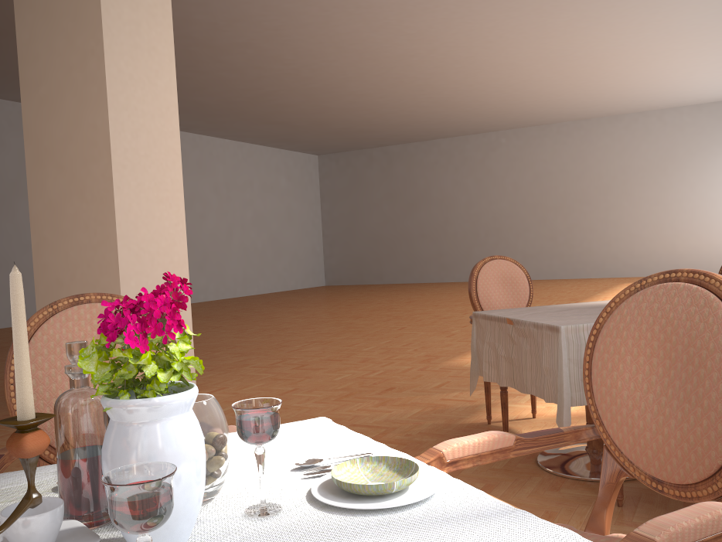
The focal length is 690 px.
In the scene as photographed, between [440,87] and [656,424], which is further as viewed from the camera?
[440,87]

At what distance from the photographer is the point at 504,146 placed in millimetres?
18203

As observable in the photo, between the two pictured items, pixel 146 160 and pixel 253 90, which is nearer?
pixel 146 160

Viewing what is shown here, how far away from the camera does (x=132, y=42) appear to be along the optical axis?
190 inches

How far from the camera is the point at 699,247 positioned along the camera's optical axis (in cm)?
1604

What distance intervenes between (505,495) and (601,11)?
26.8 ft

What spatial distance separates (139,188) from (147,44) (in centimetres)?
105

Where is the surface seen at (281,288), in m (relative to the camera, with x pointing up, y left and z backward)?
(-0.50, 2.21, -19.21)

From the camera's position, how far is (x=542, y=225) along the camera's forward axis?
58.4 feet

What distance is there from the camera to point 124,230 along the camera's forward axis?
15.4ft

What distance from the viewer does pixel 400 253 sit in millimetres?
19867

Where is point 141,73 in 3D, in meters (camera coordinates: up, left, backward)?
(1.40, 1.55, -4.88)

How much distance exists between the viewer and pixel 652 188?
16473mm

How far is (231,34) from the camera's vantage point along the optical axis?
9.28 meters

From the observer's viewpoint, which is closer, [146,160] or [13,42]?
[146,160]

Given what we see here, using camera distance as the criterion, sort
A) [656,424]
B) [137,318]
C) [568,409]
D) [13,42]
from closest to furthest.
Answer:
[137,318], [656,424], [568,409], [13,42]

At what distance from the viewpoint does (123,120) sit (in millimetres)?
4722

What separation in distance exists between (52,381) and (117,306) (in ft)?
2.95

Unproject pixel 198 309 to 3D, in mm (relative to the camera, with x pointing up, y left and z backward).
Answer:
(-782, 3288, -13907)

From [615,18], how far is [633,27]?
59cm

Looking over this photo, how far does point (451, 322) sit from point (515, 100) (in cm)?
733

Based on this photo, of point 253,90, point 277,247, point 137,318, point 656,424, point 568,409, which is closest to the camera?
point 137,318

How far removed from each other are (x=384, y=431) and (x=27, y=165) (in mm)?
3307
